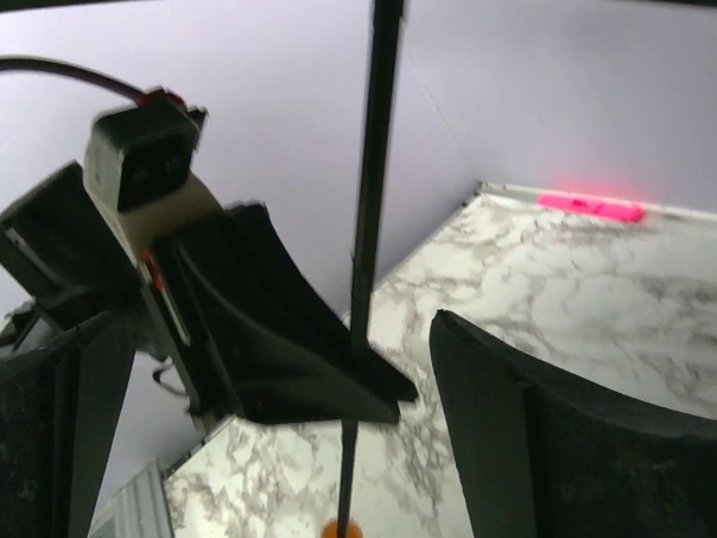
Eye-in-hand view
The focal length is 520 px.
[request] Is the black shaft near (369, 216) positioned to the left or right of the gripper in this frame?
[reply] right
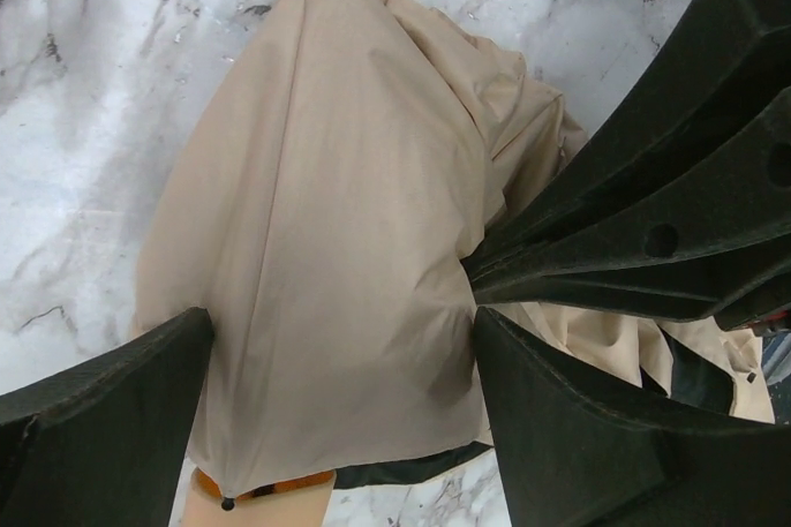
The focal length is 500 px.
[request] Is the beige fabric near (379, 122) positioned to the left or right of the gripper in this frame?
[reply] right
